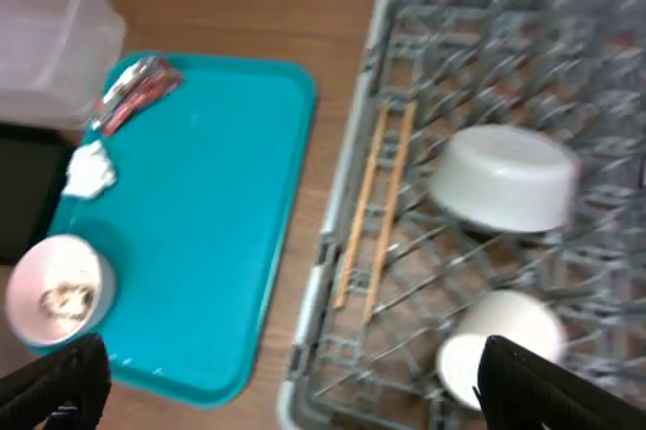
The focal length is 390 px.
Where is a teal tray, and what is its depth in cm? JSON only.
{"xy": [184, 226], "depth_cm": 47.5}
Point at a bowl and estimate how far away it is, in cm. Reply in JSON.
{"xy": [60, 293], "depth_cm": 45.2}
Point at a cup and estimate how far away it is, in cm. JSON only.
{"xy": [512, 315], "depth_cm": 30.1}
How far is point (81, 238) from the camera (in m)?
0.500
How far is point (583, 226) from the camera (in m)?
0.373
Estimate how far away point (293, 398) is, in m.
0.320
